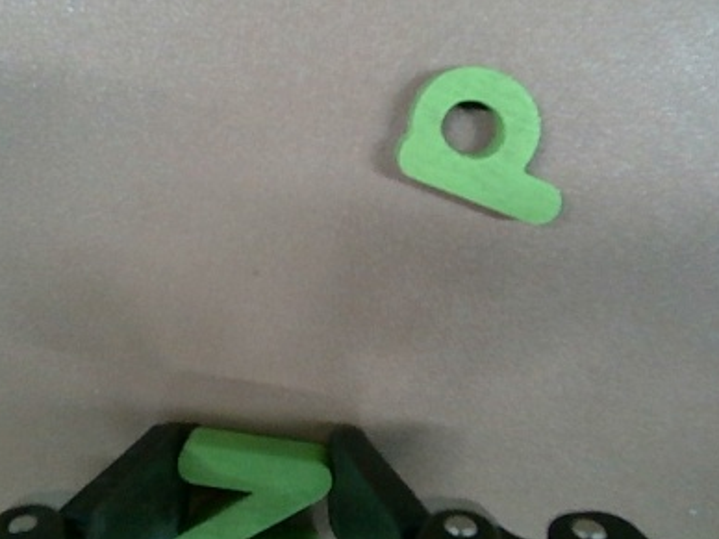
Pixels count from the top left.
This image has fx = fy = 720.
Quick one: depth of the point at <219, 286>?
A) 31.3 cm
B) 14.7 cm

B

What's the camera depth reading for the point at <640, 76>?
A) 14.1 cm
B) 24.7 cm

A

Determine whether the point at <188, 291> is positioned at a distance of less than 30 cm from the camera.
A) No
B) Yes

B

Estimate depth: the point at <362, 188>.
A) 7.5 cm
B) 14.3 cm

B

Along the viewing direction, how far away is the point at <529, 375>?
A) 15.4 cm
B) 70.1 cm
C) 25.6 cm
D) 42.3 cm

A

